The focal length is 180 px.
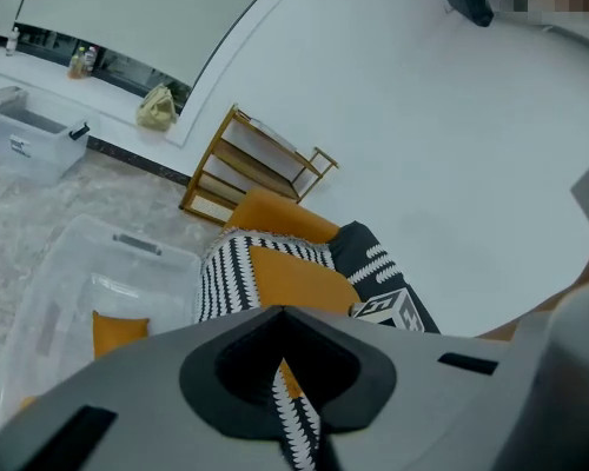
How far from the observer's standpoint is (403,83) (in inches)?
37.27

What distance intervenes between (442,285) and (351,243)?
0.488 meters

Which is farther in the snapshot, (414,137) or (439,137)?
(414,137)

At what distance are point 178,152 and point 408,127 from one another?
1502 mm

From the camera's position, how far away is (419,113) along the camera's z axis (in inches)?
33.58

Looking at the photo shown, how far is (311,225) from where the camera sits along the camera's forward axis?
2.770ft

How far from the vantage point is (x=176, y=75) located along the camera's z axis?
0.721 meters

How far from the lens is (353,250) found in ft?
3.042

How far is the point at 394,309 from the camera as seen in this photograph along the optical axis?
6.45 inches

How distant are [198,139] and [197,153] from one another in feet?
0.327

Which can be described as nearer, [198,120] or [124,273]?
[124,273]

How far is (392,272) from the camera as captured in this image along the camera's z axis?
79.1 centimetres

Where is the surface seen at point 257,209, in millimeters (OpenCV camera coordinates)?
(-142, -100, 662)

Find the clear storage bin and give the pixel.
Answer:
(66, 282)

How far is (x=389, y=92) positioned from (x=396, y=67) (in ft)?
0.693

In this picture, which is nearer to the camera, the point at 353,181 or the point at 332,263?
the point at 332,263

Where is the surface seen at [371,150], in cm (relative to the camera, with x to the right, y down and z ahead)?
(53.2, -57.2, 107.8)

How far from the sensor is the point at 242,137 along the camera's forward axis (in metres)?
1.046
